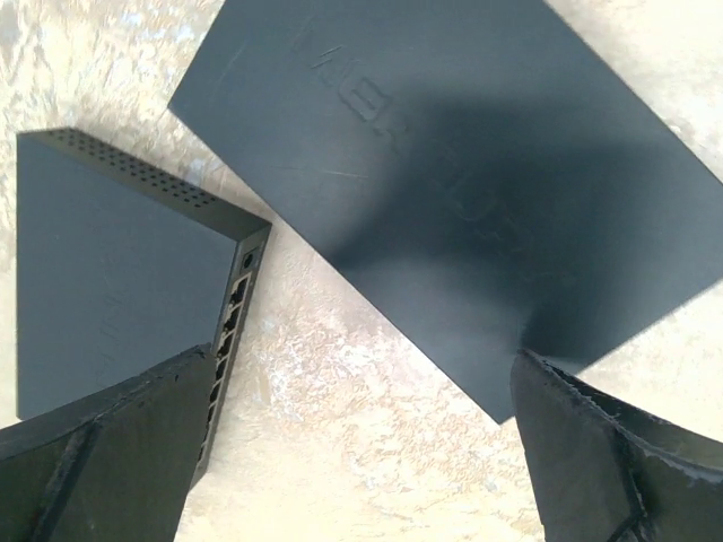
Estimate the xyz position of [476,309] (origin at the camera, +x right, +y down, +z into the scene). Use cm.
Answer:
(3.7, 1.3, 15.5)

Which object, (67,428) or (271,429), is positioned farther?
(271,429)

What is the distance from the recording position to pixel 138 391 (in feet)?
0.337

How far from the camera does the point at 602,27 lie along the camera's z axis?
136mm

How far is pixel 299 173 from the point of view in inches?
6.19

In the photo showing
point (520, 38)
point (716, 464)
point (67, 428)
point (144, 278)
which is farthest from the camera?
point (144, 278)

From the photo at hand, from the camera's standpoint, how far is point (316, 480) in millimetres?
244

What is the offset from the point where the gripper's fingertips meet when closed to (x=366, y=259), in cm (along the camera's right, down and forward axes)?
(0.1, -2.9, 1.3)

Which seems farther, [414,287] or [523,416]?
[414,287]

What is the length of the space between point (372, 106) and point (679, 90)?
0.089 metres

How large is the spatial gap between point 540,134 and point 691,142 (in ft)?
0.165

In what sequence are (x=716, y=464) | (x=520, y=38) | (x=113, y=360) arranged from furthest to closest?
(x=113, y=360), (x=520, y=38), (x=716, y=464)

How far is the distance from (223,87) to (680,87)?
137 mm

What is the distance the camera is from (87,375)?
0.233 metres

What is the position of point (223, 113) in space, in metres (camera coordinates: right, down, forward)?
(-0.044, -0.051, 0.159)

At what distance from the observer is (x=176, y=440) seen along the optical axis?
11.8 centimetres

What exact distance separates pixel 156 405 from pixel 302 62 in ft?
0.332

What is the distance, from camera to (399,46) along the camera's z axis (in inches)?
5.24

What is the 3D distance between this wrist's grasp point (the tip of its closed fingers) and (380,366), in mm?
60

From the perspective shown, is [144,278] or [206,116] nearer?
[206,116]

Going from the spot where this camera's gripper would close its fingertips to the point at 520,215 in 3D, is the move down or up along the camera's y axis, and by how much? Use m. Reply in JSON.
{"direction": "up", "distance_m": 0.042}

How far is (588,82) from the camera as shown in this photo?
12.1 cm

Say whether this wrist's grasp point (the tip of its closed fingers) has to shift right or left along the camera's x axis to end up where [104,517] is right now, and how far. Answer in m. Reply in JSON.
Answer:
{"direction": "left", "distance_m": 0.046}

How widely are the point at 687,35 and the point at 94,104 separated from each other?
21.5 centimetres

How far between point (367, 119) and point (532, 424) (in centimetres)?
9.7

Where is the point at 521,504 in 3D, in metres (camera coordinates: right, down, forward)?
(0.070, 0.102, 0.207)

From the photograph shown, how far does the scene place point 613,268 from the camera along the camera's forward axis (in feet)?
0.442
